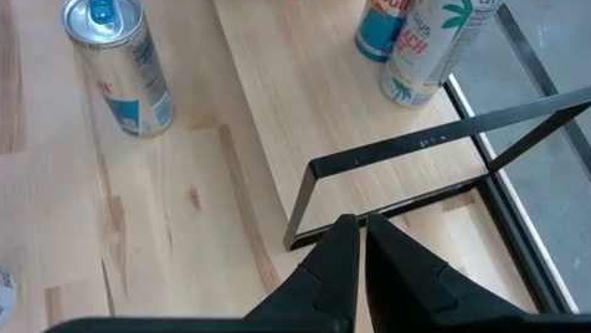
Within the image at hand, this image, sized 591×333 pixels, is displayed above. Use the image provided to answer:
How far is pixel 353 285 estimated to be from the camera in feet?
0.222

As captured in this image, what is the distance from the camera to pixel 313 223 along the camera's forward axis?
33.1 cm

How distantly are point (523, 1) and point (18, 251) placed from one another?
2.033 metres

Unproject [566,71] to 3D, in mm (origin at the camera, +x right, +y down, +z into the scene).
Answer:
(1139, -398, 1589)

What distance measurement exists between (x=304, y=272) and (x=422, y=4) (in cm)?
27.5

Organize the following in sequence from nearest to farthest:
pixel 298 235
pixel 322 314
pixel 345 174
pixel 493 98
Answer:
1. pixel 322 314
2. pixel 298 235
3. pixel 345 174
4. pixel 493 98

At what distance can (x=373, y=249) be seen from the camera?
88 millimetres

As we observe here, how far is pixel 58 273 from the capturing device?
341mm

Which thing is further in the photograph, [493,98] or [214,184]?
[493,98]

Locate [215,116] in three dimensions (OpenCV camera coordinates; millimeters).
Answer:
(-79, -50, 413)

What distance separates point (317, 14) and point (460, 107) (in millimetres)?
184

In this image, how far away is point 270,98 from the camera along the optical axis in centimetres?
37.6

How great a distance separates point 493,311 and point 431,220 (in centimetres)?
35.1

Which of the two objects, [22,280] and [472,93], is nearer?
[22,280]

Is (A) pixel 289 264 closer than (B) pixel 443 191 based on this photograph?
Yes

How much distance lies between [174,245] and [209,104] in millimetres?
144

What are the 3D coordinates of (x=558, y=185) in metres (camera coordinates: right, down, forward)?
(0.945, 0.070, 1.368)

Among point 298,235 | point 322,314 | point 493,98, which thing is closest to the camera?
point 322,314

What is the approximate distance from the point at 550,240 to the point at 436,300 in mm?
1494

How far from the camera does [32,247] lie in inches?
13.67

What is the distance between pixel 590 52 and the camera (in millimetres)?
1646

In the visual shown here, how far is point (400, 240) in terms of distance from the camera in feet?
0.281

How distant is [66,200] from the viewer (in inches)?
14.38
